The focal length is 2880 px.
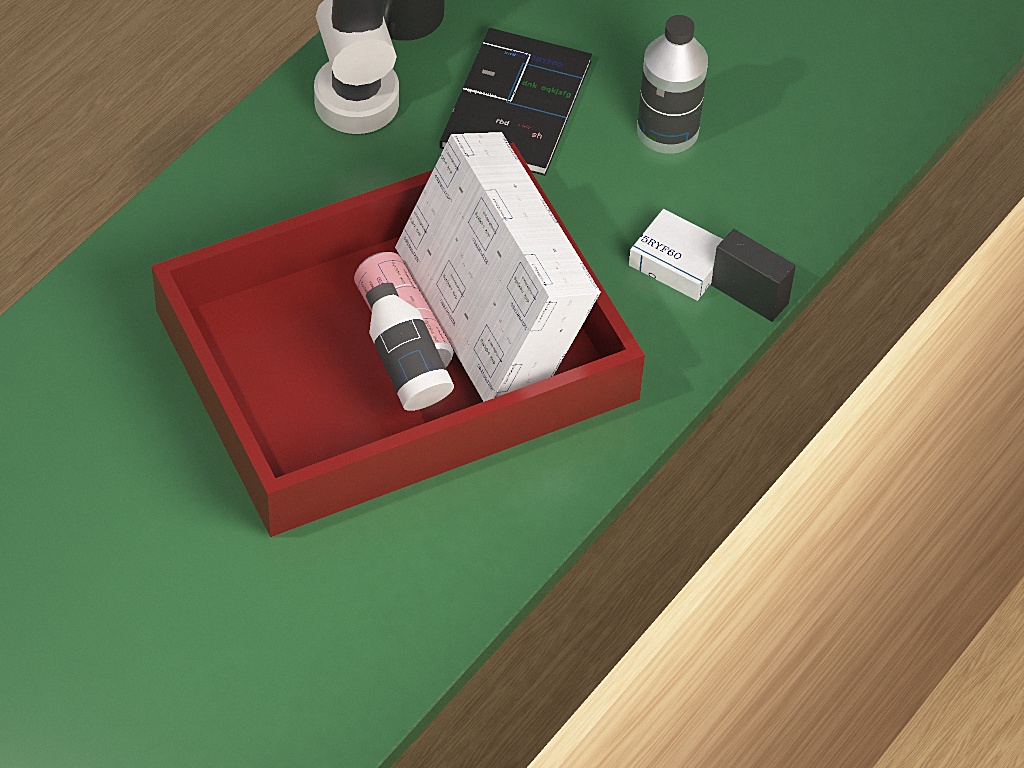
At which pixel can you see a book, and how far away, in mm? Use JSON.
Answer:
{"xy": [520, 94], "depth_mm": 3102}

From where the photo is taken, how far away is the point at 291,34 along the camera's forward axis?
4259 mm

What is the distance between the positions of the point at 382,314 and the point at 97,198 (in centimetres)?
134.9

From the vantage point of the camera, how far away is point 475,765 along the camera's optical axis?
11.661ft

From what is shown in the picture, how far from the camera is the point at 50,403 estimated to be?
2858mm

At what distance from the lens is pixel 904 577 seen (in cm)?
311.4

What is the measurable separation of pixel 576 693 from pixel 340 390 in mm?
873

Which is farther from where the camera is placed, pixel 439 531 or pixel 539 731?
pixel 539 731

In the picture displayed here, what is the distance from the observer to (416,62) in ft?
10.308

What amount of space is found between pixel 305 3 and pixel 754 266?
1562 millimetres

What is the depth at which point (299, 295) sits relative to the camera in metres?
2.945

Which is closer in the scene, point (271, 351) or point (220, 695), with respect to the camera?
point (220, 695)

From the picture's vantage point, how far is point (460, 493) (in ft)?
9.226

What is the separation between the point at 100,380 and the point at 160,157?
1.279 metres

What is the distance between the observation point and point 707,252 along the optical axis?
2963 mm

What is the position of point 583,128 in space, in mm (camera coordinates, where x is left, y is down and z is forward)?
(-77, -275, 3094)

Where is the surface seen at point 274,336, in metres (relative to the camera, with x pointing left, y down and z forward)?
(0.240, -0.048, 2.913)
